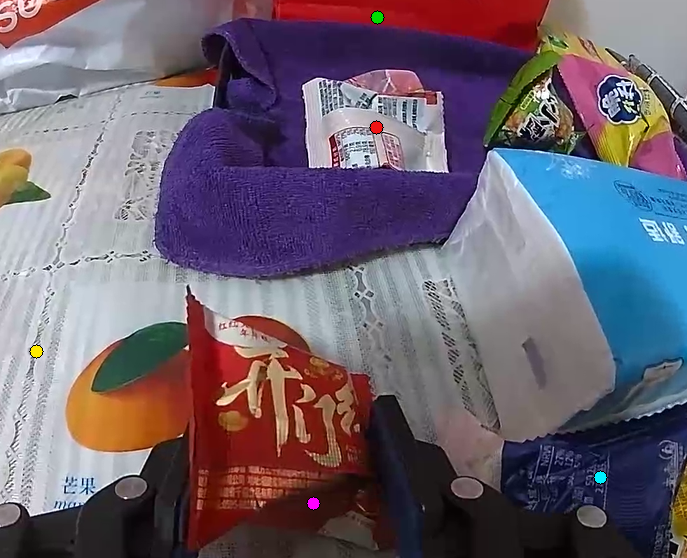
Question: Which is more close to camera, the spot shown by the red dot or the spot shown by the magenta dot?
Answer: the spot shown by the magenta dot

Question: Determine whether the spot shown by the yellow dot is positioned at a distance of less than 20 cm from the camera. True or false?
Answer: true

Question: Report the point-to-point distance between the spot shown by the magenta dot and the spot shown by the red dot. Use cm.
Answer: 14.8 cm

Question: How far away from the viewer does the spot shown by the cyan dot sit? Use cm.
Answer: 7.3 cm

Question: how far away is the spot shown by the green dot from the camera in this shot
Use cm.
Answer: 28.6 cm

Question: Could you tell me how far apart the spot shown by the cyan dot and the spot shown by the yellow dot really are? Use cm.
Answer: 17.1 cm

